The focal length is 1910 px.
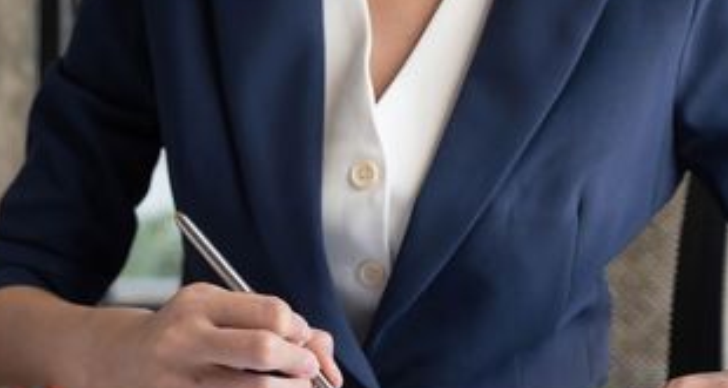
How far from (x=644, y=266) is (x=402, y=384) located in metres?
0.41

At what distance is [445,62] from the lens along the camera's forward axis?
5.39 feet

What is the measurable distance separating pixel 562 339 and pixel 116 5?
1.67ft

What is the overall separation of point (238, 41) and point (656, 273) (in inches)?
22.0

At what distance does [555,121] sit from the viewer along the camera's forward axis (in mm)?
1615

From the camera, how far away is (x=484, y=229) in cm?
161

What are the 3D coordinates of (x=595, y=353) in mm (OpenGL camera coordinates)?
(219, -152, -1805)

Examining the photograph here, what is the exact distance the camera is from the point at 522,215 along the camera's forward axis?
5.32 ft

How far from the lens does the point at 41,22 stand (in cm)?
340

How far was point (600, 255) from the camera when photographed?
1.73 meters

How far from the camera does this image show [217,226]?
1.68 meters

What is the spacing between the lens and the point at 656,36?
1653 millimetres

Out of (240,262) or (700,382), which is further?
(240,262)

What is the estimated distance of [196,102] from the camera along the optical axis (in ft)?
5.46

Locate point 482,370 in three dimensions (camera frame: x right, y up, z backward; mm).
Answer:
(104, -154, -1671)

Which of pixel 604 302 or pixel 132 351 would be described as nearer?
pixel 132 351

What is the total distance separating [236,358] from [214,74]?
0.50 meters

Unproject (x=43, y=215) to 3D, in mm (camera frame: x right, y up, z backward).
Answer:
(-275, -18, -1666)

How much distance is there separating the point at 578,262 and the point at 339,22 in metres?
0.30

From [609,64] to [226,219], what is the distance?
357mm

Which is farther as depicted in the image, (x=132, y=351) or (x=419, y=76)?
(x=419, y=76)
